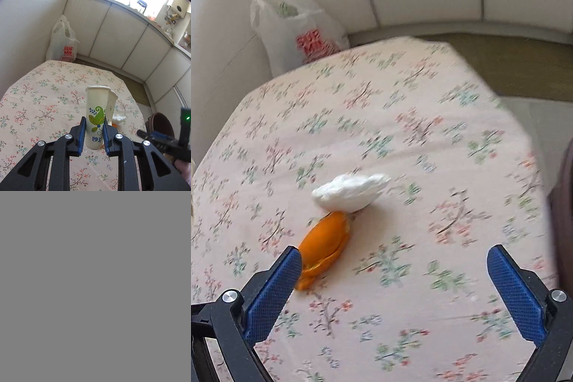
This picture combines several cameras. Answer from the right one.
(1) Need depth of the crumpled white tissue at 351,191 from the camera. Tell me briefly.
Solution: Estimated at 0.198 m.
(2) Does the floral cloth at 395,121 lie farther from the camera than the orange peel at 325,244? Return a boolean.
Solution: true
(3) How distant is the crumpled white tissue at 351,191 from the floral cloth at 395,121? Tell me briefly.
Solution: It comes to 0.115 m.
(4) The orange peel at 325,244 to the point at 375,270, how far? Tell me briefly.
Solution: That's roughly 0.051 m.
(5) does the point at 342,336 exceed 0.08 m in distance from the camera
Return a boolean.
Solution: true
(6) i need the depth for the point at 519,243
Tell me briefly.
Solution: Somewhere near 0.171 m.
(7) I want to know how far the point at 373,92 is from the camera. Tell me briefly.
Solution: It's 0.300 m away.
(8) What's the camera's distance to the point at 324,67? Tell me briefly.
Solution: Around 0.368 m.
